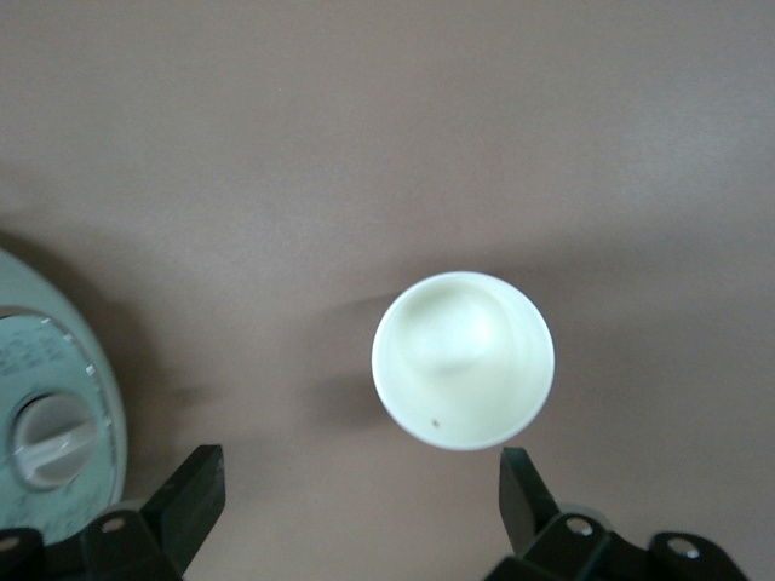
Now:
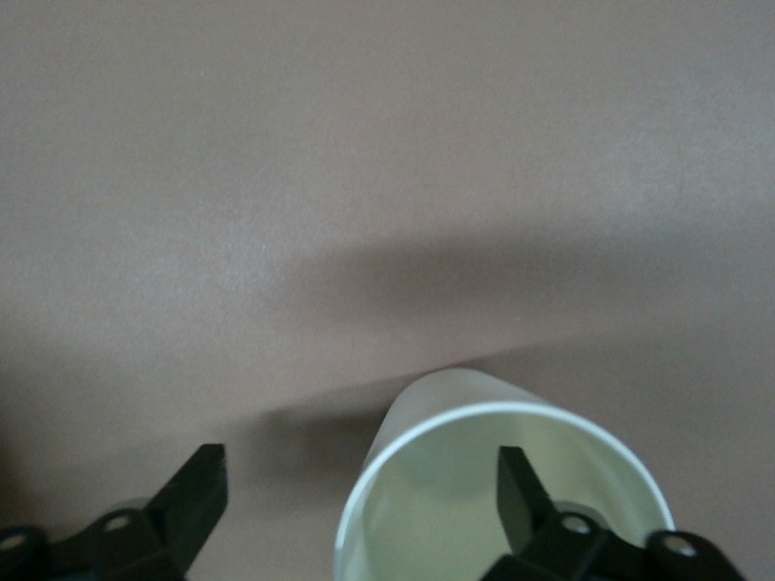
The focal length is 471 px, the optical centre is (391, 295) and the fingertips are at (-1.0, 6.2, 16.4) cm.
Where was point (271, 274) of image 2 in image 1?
[325, 223]
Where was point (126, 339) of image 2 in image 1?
[227, 264]
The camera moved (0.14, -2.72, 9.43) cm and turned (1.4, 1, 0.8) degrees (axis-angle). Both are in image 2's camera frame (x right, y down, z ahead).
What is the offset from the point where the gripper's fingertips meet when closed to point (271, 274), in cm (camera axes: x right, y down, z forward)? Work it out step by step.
Same point in image 1: (325, 223)
Lens distortion: small
Without the rotation = (325, 223) rotated by (-1.4, -1, -0.8) degrees = (316, 236)
Parallax in x = 316 - 271 = 45 px
Pixels from centre = 316 - 391 = -75 px
Depth = (focal length * move right - pixels from centre * move ahead) / parallax = (471 * 0.14 - (-75) * 9.43) / 45 = (65.94 - (-707.25)) / 45 = 773.19 / 45 = 17.2 cm
Right of the camera = (x - centre x) * depth / focal length = (271 - 391) * 17.2 / 471 = -4.4 cm
Down from the camera = (y - centre y) * depth / focal length = (274 - 295) * 17.2 / 471 = -0.8 cm
Offset = (right, down, depth) - fingertips = (-4.4, -0.8, 17.2) - (-1.0, 6.2, 16.4) = (-3.4, -7.0, 0.8) cm
Between the fingers? no
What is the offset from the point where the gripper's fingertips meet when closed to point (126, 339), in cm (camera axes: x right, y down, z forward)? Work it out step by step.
Same point in image 1: (227, 264)
Lens distortion: small
Without the rotation = (227, 264) rotated by (-1.4, -1, -0.8) degrees = (218, 278)
Parallax in x = 218 - 126 = 92 px
Pixels from centre = 218 - 391 = -173 px
Depth = (focal length * move right - pixels from centre * move ahead) / parallax = (471 * 0.14 - (-173) * 9.43) / 92 = (65.94 - (-1631.39)) / 92 = 1697.33 / 92 = 18.4 cm
Right of the camera = (x - centre x) * depth / focal length = (126 - 391) * 18.4 / 471 = -10.4 cm
Down from the camera = (y - centre y) * depth / focal length = (339 - 295) * 18.4 / 471 = 1.7 cm
Offset = (right, down, depth) - fingertips = (-10.4, 1.7, 18.4) - (-1.0, 6.2, 16.4) = (-9.4, -4.5, 2.0) cm
Between the fingers? no
